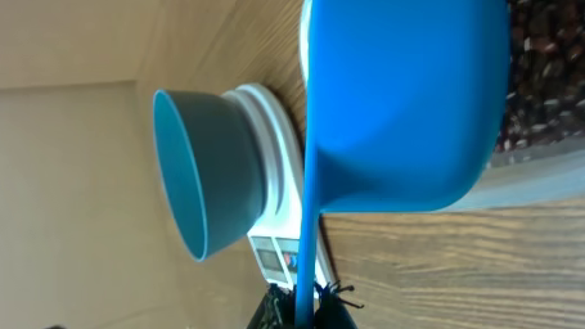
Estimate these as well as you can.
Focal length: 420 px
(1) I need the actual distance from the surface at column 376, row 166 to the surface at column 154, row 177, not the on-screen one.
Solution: ~1.149m
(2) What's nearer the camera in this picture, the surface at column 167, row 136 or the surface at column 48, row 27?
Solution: the surface at column 167, row 136
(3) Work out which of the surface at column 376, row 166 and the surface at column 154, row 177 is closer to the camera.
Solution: the surface at column 376, row 166
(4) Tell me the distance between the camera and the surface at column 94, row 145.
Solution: ~1.117m
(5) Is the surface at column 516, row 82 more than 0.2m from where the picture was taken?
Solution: no
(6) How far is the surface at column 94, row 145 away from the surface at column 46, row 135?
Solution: ~0.109m
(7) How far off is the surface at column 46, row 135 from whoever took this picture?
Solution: ~1.060m
